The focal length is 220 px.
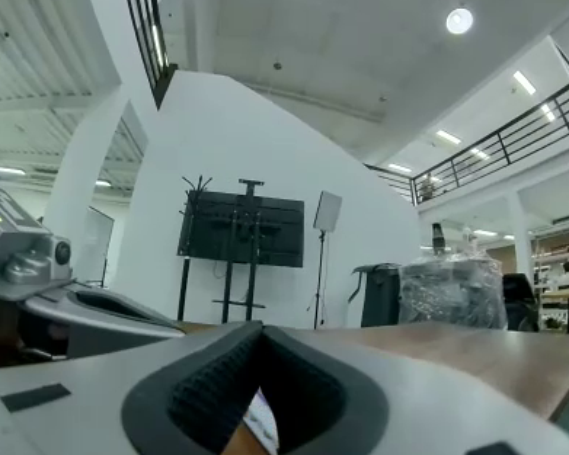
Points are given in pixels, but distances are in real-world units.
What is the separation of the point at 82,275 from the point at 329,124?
6673 mm

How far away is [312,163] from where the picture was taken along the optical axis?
2663 mm

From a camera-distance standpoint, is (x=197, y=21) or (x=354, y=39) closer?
(x=197, y=21)

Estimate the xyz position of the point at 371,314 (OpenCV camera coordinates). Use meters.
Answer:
(0.795, 0.792, 1.881)

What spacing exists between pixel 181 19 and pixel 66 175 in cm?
436.5

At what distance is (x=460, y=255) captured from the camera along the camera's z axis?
118.0 centimetres

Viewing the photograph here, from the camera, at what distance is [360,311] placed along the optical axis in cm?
234.1

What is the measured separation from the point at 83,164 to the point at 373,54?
5475 mm

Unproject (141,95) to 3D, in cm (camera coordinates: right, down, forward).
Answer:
(-140.5, -131.7, 170.9)

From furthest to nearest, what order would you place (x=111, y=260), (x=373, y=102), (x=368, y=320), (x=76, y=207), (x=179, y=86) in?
(x=373, y=102) → (x=111, y=260) → (x=179, y=86) → (x=368, y=320) → (x=76, y=207)

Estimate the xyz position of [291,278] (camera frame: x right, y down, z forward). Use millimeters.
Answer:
(80, 547, 2336)

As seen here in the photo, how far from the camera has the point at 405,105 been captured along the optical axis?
4936 millimetres

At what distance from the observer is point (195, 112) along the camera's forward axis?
237.8 centimetres

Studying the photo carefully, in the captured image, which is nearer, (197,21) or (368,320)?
(368,320)

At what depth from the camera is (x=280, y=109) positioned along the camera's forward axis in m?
2.70

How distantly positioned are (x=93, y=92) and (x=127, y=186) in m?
2.63

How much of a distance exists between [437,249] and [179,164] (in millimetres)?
2544

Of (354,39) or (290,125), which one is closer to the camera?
(290,125)

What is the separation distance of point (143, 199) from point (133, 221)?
257mm

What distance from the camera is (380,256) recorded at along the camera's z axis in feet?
8.94

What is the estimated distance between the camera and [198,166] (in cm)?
226.9

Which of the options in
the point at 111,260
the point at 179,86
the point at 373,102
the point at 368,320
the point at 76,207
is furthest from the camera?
the point at 373,102

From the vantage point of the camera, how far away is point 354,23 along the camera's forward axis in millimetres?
3294
